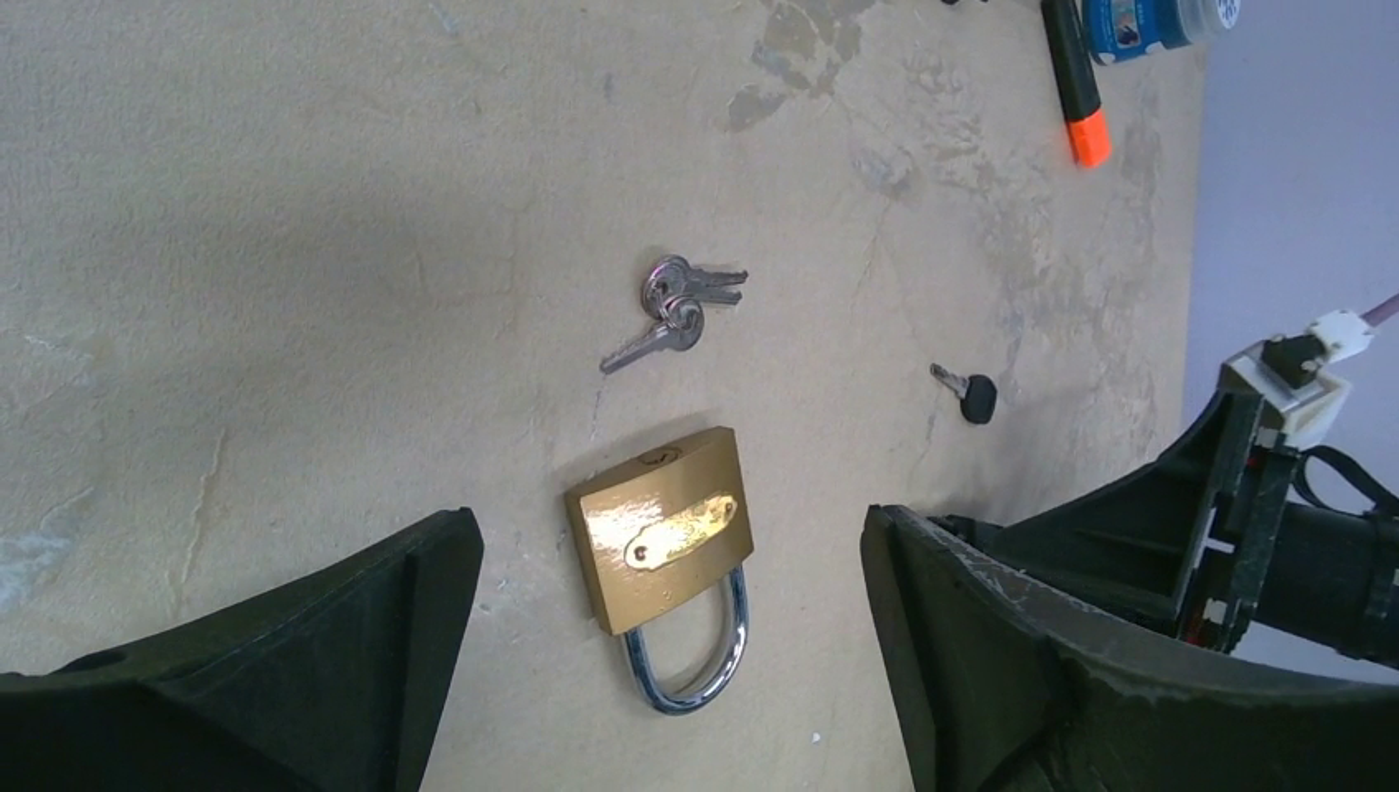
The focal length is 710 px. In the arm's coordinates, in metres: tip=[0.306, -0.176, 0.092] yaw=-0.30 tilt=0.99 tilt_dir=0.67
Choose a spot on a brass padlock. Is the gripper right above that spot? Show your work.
Brass padlock: at (665, 532)
Going straight down, the gripper lands at: (497, 471)
Error right in the picture ≈ 0.051 m
Error up in the picture ≈ -0.024 m
Picture right, in the arm's axes = (cos(yaw), sin(yaw)) = (cos(-0.30), sin(-0.30)) = (0.955, -0.296)
Picture up, in the arm's axes = (-sin(yaw), cos(yaw)) = (0.296, 0.955)
Move = error right × picture right + error up × picture up = 0.051 × (0.955, -0.296) + (-0.024) × (0.296, 0.955) = (0.042, -0.038) m
Goal = tip + move = (0.306, -0.176) + (0.042, -0.038) = (0.348, -0.214) m
Distance to move = √(0.042² + (-0.038)²) = 0.057 m
Lined up (within 0.02 m)? 0.057 ≥ 0.02, so no
